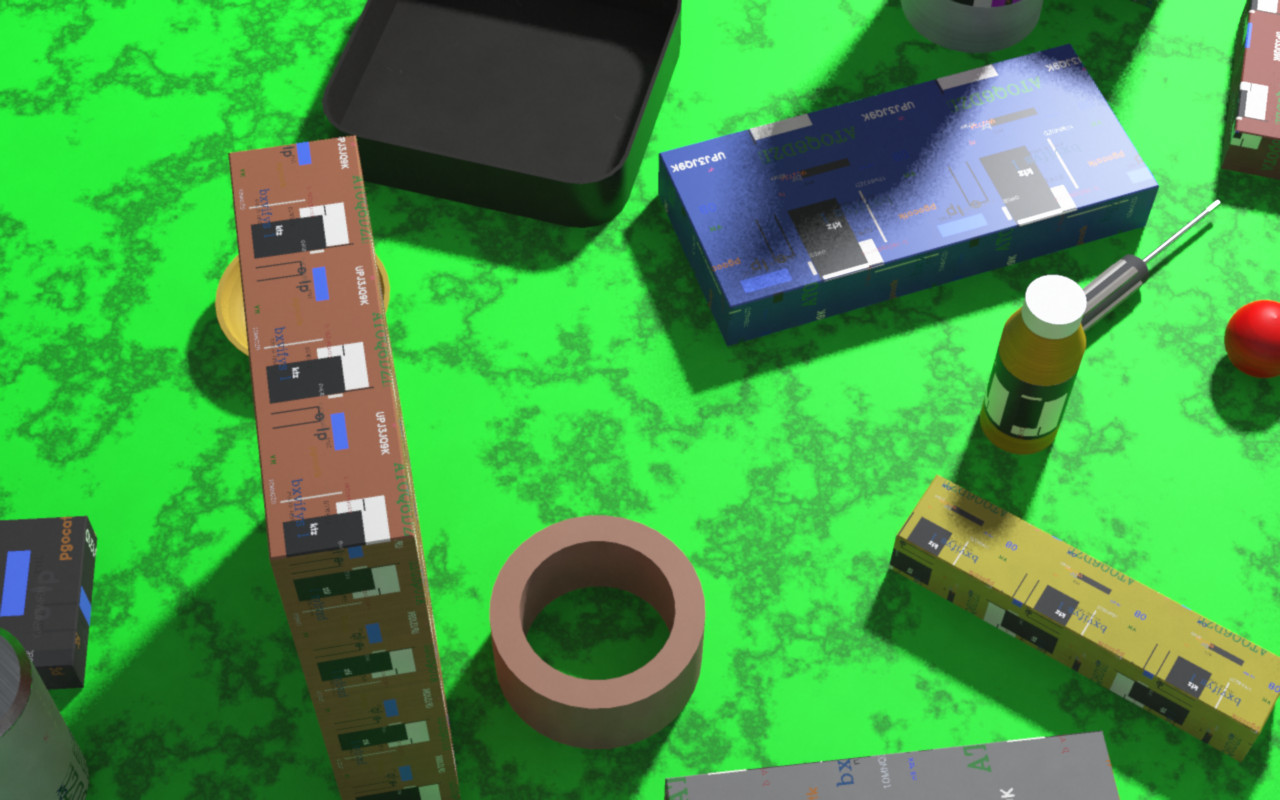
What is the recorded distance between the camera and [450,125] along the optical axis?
1.22 metres

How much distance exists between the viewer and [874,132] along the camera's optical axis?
1.17 meters

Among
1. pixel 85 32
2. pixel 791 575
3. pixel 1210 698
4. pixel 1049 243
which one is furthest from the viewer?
pixel 85 32

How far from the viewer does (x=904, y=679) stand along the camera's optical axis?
1.03 m

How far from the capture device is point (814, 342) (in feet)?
3.74

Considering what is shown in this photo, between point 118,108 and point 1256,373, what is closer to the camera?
point 1256,373

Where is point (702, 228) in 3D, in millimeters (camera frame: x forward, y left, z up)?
(1135, -35, 95)

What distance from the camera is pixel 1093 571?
40.24 inches

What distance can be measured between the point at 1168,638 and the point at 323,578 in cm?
44.3

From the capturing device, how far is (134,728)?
1.01 meters

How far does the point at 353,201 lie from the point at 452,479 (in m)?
0.27

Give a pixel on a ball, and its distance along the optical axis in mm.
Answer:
[1255, 339], 1099 mm

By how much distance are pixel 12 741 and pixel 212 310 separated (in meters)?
0.33

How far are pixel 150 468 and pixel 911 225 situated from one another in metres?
0.44

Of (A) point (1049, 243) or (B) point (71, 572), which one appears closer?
(B) point (71, 572)

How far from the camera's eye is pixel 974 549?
102.9 centimetres

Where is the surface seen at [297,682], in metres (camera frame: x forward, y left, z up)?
(1.025, 0.172, -0.142)

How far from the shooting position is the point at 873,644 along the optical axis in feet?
3.41
